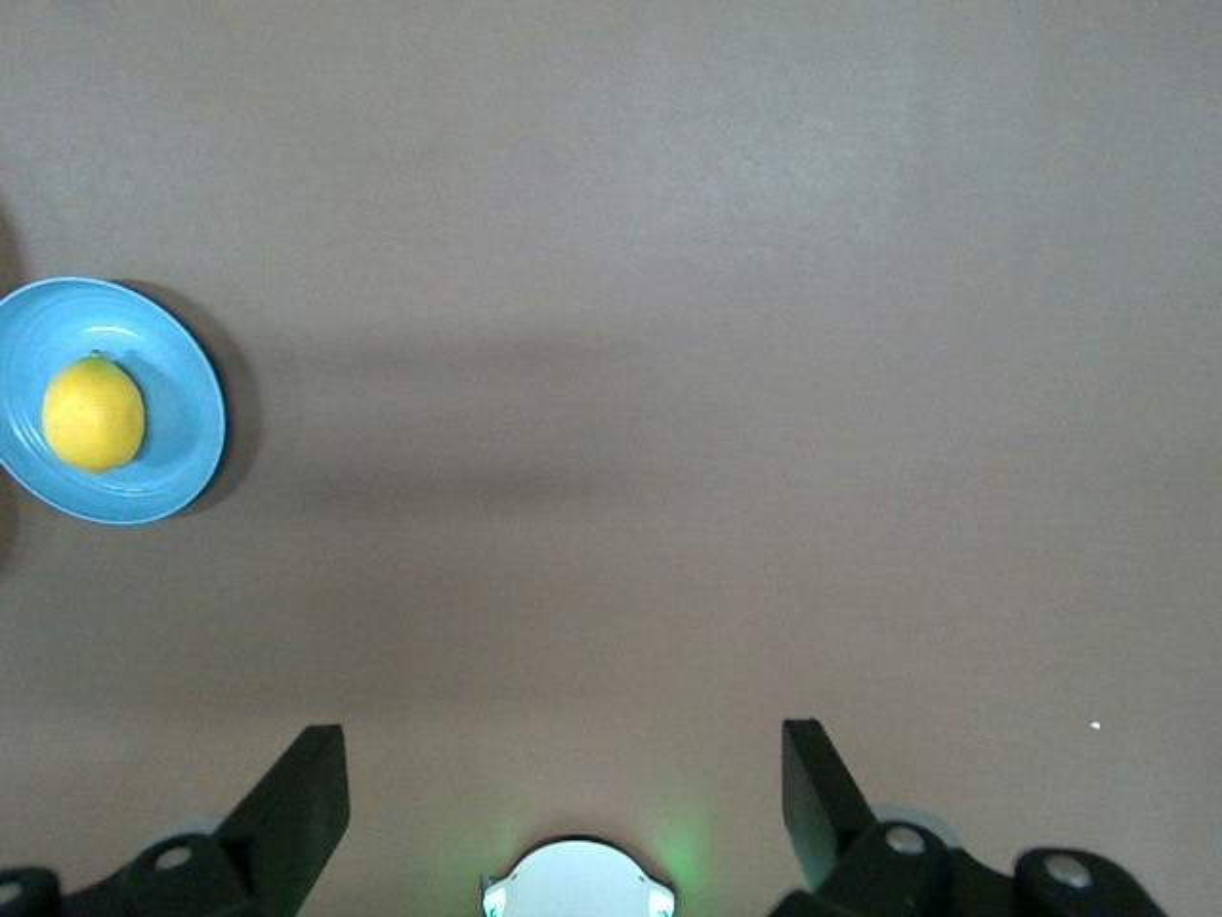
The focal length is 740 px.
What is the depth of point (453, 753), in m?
0.684
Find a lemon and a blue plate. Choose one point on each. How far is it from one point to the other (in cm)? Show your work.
Lemon: at (90, 413), depth ≈ 53.4 cm
Blue plate: at (188, 430), depth ≈ 58.7 cm
Gap in the image plane ≈ 4.2 cm
Depth gap = 58.7 - 53.4 = 5.3 cm
Straight-line distance = sqrt(gap in the image plane^2 + depth gap^2) = sqrt(4.2^2 + 5.3^2) = 6.8 cm
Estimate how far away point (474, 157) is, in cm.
53.9
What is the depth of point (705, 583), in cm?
63.0
